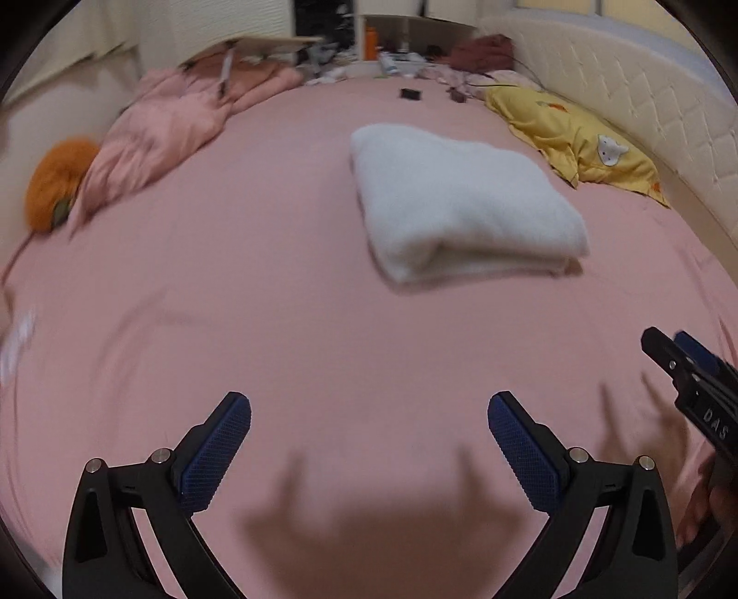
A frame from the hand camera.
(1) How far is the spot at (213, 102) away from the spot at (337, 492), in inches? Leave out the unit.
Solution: 37.9
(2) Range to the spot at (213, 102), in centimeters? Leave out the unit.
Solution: 58.0
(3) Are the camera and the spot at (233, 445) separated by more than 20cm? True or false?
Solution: False
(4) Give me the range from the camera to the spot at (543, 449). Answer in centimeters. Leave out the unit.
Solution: 6.7
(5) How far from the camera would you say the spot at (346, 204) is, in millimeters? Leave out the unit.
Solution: 339
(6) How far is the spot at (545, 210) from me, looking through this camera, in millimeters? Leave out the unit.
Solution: 236
